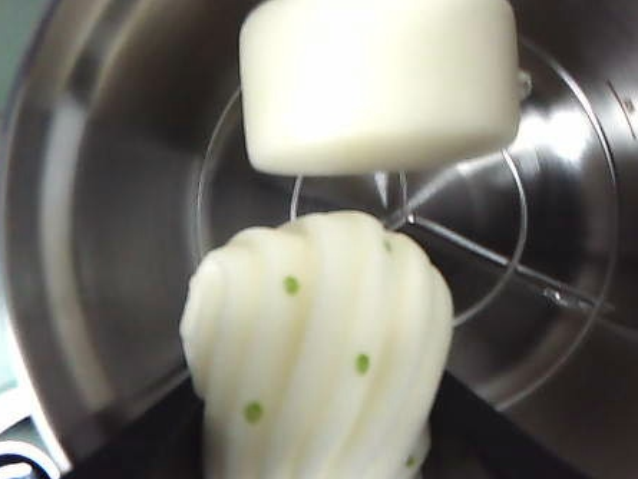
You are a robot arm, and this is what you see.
(1) How far away does the ridged bun @ (319, 373) sit from the point where this was shot?
Solution: 9.1 centimeters
(2) For the surface at (301, 383) and the smooth loaf-shaped bun @ (380, 72), whose distance to the camera is larger?
Solution: The smooth loaf-shaped bun @ (380, 72)
(3) Say the depth of the surface at (72, 198).
Solution: 12.6 centimeters
(4) how far between the ridged bun @ (319, 373) and the smooth loaf-shaped bun @ (380, 72)
Solution: 6.1 centimeters
(5) How far does the surface at (13, 478) lie from the point of view of this shot?
Solution: 18.1 centimeters
(6) Depth order question: does the surface at (0, 2) come after the surface at (112, 413) going away from the camera?
Solution: Yes
(7) What's the depth to the surface at (230, 306)?
Solution: 9.3 centimeters
(8) What's the depth of the surface at (460, 152) in this frame?
Solution: 13.1 centimeters
